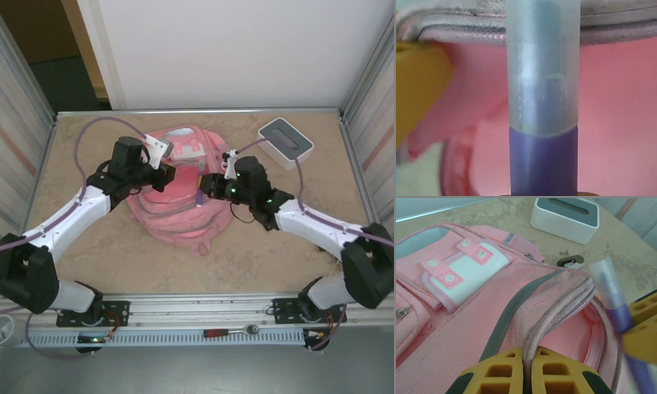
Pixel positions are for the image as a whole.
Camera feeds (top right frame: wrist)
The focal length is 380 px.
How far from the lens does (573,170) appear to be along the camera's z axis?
0.081m

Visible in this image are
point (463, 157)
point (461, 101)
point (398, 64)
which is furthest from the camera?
point (463, 157)

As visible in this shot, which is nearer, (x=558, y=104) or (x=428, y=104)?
(x=558, y=104)

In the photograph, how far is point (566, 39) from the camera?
0.072 meters

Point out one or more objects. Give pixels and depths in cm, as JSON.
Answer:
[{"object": "purple pen", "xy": [543, 43], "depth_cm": 7.1}]

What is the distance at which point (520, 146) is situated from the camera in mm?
79

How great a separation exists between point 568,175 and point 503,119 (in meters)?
0.155

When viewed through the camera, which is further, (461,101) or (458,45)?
(461,101)

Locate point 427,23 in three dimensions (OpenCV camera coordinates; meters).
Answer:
(-0.032, -0.024, 0.122)

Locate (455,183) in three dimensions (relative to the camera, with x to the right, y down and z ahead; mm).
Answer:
(-43, 52, 239)

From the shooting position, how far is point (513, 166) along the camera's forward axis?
0.081 metres

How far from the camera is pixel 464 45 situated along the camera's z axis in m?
0.136

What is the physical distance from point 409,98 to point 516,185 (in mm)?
70

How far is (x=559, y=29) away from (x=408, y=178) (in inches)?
23.41

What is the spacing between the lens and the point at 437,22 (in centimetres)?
11.7

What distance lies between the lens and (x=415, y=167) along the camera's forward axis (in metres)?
0.609

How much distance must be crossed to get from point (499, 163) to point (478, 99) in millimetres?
69

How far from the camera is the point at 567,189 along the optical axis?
0.265 ft
